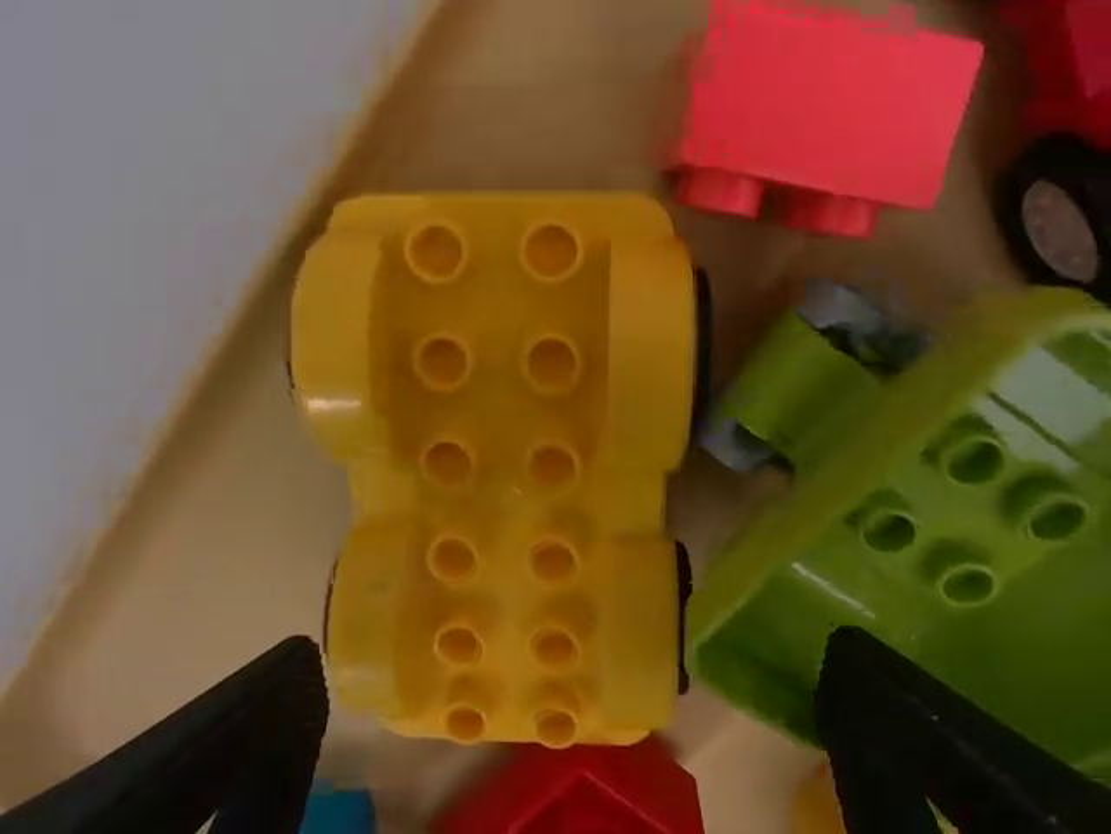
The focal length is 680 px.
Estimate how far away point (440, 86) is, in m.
0.113
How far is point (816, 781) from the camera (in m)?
0.150
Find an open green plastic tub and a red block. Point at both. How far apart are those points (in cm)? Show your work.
Open green plastic tub: at (999, 598), depth ≈ 9.9 cm
Red block: at (591, 794), depth ≈ 13.0 cm
Offset across the image ≈ 7.5 cm
Depth offset = 13.0 - 9.9 = 3.1 cm
Straight-line distance = √(offset across the image² + depth offset²) = √(7.5² + 3.1²) = 8.1 cm
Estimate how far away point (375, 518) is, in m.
0.110
